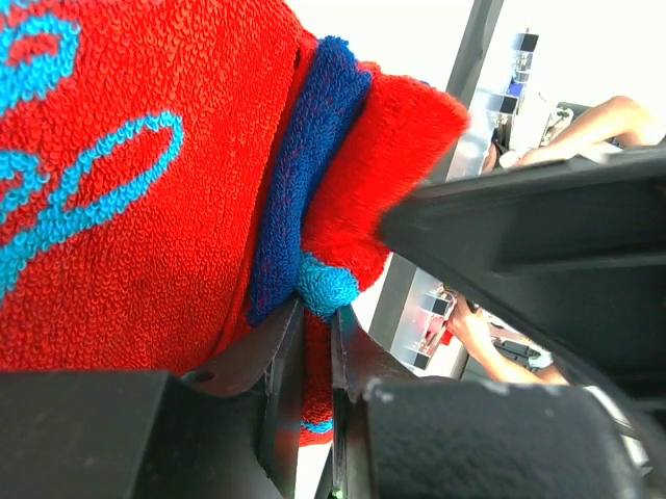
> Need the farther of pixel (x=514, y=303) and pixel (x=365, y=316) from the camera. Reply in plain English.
Pixel (x=365, y=316) sits farther back.
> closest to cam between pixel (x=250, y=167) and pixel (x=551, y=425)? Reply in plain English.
pixel (x=551, y=425)
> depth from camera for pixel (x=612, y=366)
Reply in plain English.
Estimated at 11.6 centimetres.
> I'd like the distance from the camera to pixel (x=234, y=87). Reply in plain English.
Approximately 9.2 centimetres.
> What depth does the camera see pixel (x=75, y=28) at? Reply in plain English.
Estimated at 6.1 centimetres.
